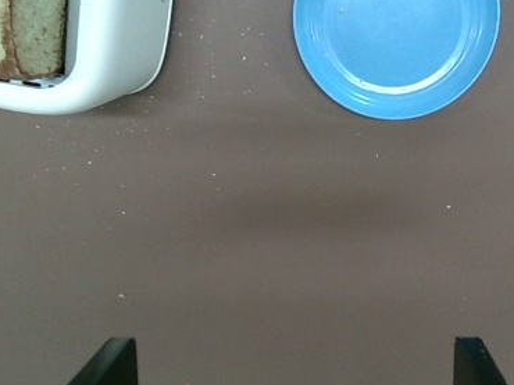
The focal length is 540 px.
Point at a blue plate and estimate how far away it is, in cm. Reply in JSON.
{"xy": [396, 13], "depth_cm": 53.0}
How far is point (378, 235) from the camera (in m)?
0.598
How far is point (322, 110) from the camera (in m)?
0.560
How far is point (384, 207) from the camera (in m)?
0.590
